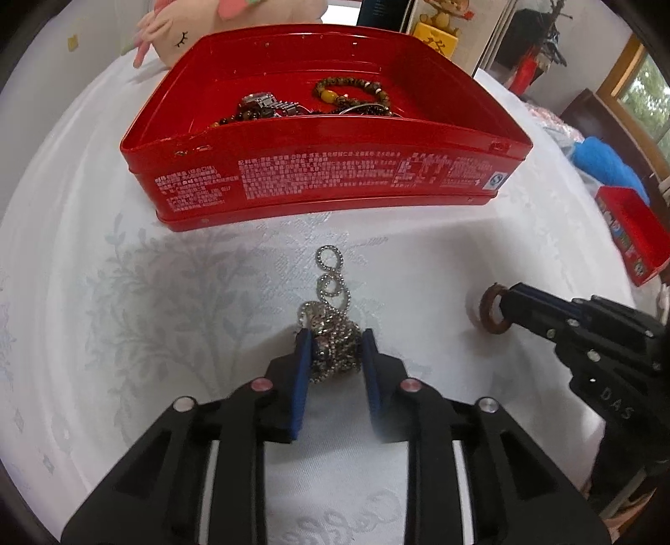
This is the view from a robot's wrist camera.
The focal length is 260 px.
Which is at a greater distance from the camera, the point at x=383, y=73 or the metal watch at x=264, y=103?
The point at x=383, y=73 is the more distant one.
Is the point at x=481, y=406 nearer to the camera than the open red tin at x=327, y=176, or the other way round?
The point at x=481, y=406, by the look of it.
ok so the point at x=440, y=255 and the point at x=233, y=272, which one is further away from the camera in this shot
The point at x=440, y=255 is farther.
